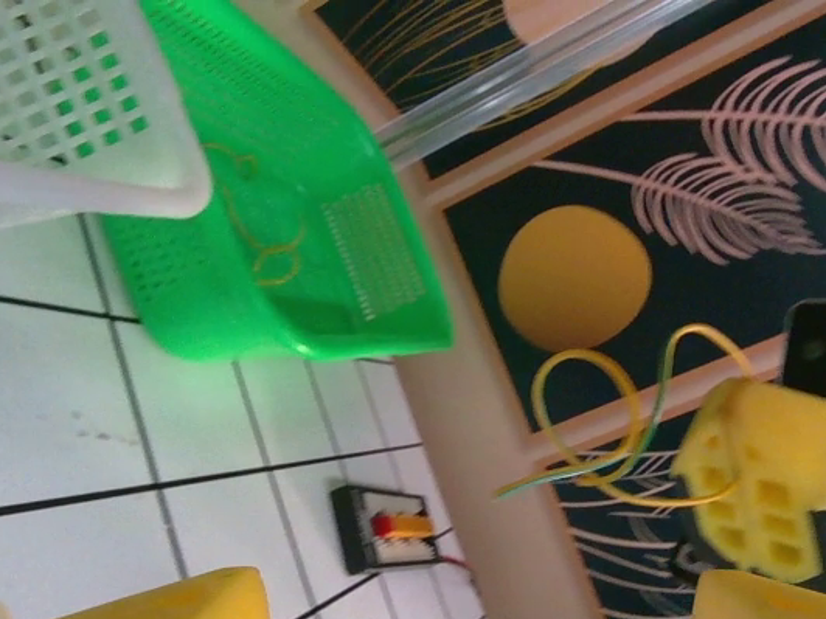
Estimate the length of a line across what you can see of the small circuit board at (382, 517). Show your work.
True size ≈ 6.6 cm
Edges: (379, 489), (390, 568)
Size in pixels = √((390 − 379)² + (568 − 489)²) = 80 px
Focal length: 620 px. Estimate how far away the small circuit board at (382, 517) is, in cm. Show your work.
Distance from the camera = focal length × true size / size in pixels = 620 × 6.6 / 80 = 51.1 cm
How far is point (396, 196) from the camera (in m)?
0.653
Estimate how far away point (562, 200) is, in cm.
74.7
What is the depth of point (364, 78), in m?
0.681
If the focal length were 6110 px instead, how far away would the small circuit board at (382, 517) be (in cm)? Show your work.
Distance from the camera = focal length × true size / size in pixels = 6110 × 6.6 / 80 = 504.1 cm
